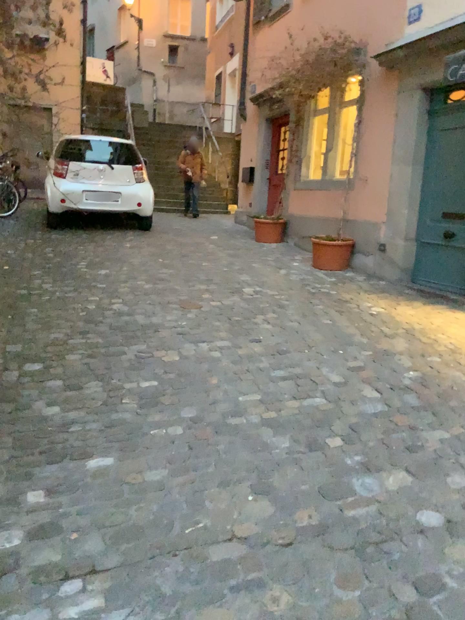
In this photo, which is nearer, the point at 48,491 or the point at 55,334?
the point at 48,491

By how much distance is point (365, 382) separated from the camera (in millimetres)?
3043

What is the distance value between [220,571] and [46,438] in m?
1.12

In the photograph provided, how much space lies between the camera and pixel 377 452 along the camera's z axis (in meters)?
2.31

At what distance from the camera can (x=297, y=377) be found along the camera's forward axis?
308 centimetres

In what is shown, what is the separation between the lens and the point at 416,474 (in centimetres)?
216

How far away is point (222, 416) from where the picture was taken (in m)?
2.59

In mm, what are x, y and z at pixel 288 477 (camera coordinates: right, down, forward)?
(233, 715, 2105)

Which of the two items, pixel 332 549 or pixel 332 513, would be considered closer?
pixel 332 549

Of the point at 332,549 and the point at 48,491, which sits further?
the point at 48,491

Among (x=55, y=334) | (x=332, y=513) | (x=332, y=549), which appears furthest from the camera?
(x=55, y=334)

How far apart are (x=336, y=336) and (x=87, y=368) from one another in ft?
5.92

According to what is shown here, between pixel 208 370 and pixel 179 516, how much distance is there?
1334mm

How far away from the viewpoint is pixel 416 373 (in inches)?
126

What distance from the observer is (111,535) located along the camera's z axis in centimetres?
174

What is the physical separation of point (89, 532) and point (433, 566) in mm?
1145

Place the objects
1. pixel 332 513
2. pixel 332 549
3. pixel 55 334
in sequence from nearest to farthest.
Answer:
pixel 332 549 < pixel 332 513 < pixel 55 334

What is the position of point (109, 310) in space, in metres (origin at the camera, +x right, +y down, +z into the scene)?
(-1.00, 0.06, 4.16)

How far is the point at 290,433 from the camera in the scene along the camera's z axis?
2.45m

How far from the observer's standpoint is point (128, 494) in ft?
6.44

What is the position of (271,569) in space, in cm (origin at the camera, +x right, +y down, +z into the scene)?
(13, 84, 162)

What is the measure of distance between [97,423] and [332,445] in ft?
3.67

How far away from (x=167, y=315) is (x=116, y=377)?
1212mm
